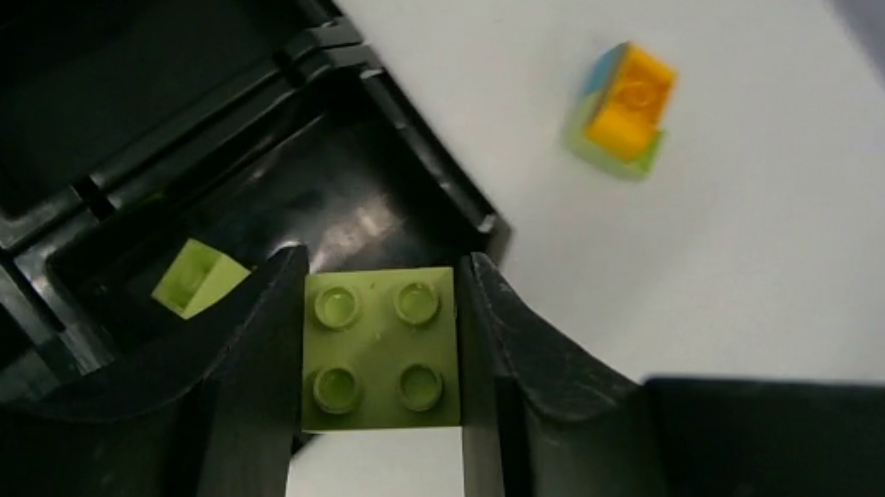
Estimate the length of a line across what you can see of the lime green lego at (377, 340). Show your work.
True span ≈ 3.1 cm
Endpoints: (375, 272), (381, 427)
Apparent span = sqrt((381 - 375)^2 + (427 - 272)^2) = 155 px
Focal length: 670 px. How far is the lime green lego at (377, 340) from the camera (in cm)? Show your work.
Depth = focal length * true span / apparent span = 670 * 3.1 / 155 = 13.4 cm
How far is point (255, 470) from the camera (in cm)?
9.6
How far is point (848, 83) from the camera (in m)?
0.46
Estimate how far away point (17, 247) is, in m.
0.23
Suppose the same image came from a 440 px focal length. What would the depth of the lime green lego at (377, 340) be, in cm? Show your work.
Depth = focal length * true span / apparent span = 440 * 3.1 / 155 = 8.8 cm
